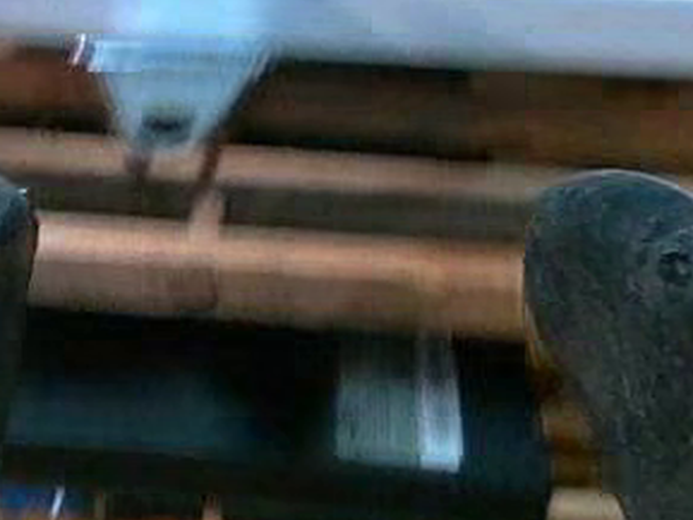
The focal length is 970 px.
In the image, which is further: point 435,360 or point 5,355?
point 435,360

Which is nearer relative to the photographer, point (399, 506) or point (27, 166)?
point (27, 166)

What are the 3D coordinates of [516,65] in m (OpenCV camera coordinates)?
(0.043, -0.049, 0.247)

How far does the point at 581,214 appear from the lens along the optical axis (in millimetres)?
95

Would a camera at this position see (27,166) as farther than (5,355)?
Yes

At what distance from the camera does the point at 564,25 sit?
240 mm

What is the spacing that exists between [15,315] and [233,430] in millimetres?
269

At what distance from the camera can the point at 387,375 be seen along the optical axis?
1.237 feet

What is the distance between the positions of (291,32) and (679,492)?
175 mm

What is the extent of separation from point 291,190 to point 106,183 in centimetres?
4.2

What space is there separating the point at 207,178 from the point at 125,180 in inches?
0.74

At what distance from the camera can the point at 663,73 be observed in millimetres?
252

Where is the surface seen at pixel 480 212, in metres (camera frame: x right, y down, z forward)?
(0.029, -0.011, 0.220)

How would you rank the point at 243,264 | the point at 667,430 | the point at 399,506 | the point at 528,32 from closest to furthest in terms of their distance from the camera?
the point at 667,430
the point at 243,264
the point at 528,32
the point at 399,506

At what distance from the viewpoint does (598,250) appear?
0.298 ft

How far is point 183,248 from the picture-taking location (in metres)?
0.197

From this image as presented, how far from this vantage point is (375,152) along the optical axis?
259 mm

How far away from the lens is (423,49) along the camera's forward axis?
24.2cm

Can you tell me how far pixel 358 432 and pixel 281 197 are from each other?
162 mm

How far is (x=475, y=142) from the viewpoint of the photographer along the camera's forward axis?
0.257 meters

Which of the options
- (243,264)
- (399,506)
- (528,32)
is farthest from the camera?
(399,506)

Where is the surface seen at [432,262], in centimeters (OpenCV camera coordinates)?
(1.7, 0.0, 20.2)
